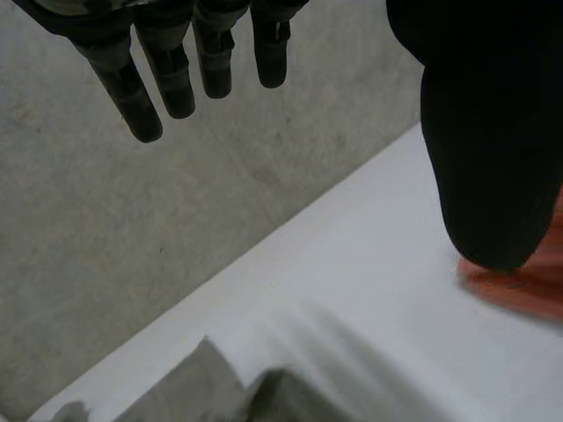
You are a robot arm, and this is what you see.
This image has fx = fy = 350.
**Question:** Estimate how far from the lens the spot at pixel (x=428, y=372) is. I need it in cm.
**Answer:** 23.2cm.

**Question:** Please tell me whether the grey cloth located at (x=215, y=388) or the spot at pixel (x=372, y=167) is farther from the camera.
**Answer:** The spot at pixel (x=372, y=167).

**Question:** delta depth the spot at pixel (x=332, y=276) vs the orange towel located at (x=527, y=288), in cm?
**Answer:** 17.0cm.

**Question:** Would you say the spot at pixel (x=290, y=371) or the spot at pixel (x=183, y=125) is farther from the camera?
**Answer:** The spot at pixel (x=183, y=125).

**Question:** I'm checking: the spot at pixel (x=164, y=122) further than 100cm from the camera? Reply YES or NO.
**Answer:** NO.

